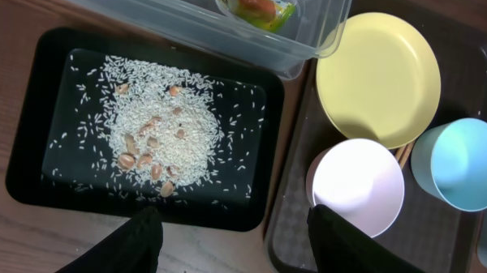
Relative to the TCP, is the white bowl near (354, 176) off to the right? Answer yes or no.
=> Yes.
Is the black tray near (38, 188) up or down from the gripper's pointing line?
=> Down.
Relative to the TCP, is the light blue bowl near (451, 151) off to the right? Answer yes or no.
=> Yes.
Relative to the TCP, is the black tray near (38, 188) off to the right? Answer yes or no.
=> No.
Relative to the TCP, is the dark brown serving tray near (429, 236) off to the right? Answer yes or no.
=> Yes.
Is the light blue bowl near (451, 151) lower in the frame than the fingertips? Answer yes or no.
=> No.
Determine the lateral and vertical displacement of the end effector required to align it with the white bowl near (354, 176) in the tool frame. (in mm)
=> 166 mm to the right / 144 mm down.
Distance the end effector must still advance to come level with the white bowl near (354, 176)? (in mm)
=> About 221 mm.
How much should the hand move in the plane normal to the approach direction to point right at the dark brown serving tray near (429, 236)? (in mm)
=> 282 mm to the right / 233 mm down.
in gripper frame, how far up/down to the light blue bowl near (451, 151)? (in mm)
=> 125 mm down.
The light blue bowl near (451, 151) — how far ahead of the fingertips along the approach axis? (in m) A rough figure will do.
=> About 0.26 m.
